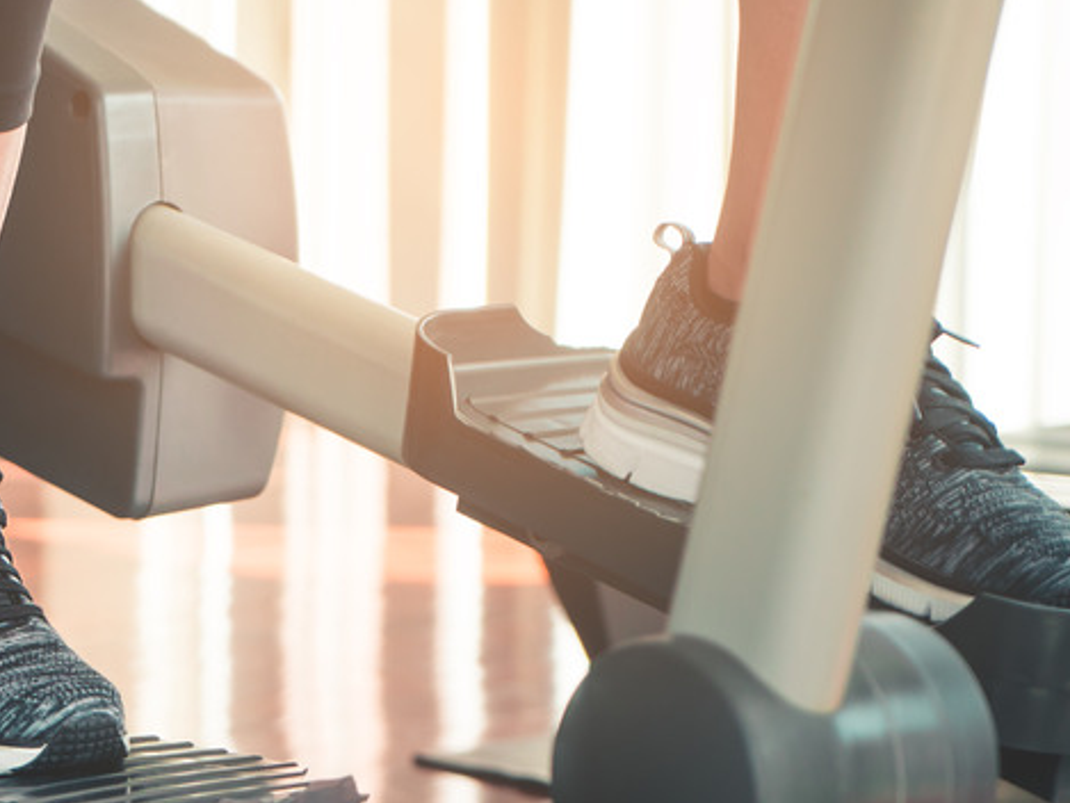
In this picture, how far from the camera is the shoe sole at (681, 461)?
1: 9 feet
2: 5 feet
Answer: 2
